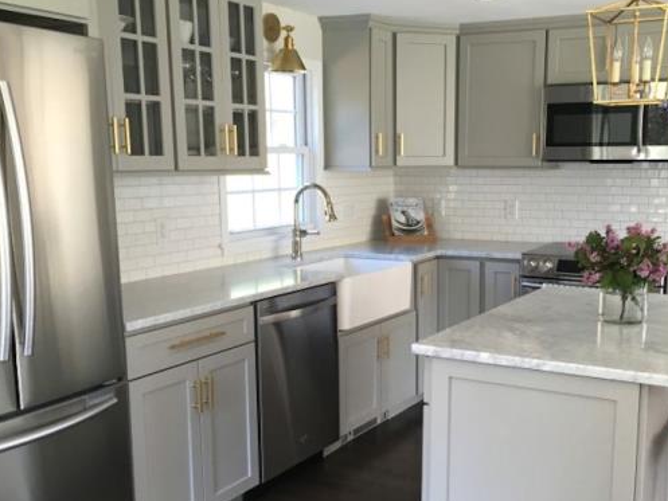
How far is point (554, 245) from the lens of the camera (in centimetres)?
487

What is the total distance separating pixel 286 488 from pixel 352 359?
75 centimetres

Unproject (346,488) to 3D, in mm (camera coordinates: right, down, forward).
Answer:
(56, 1108, 3528)

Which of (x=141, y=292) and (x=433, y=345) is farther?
(x=141, y=292)

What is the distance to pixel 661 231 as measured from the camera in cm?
474

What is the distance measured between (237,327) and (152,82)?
108 cm

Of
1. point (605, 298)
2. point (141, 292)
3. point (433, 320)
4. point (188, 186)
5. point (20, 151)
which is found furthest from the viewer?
point (433, 320)

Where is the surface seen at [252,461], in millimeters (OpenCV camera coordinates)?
(-354, 912, 3293)

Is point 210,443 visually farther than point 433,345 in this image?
Yes

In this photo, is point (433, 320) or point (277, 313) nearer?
point (277, 313)

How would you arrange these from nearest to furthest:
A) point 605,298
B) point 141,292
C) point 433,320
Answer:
point 605,298 < point 141,292 < point 433,320

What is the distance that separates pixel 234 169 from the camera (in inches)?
145

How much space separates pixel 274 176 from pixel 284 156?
0.16m

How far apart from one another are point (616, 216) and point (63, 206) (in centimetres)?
365

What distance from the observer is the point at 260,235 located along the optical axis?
14.4 feet

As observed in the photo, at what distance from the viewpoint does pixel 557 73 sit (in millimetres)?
4616

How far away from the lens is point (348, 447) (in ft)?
13.2

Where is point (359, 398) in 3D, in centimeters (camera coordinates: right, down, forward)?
(14, 79, 404)

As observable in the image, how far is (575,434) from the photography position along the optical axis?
2.18m

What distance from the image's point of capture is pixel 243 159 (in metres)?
3.73

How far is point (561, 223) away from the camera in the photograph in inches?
199

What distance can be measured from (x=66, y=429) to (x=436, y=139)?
321cm

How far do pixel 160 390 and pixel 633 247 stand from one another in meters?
1.73
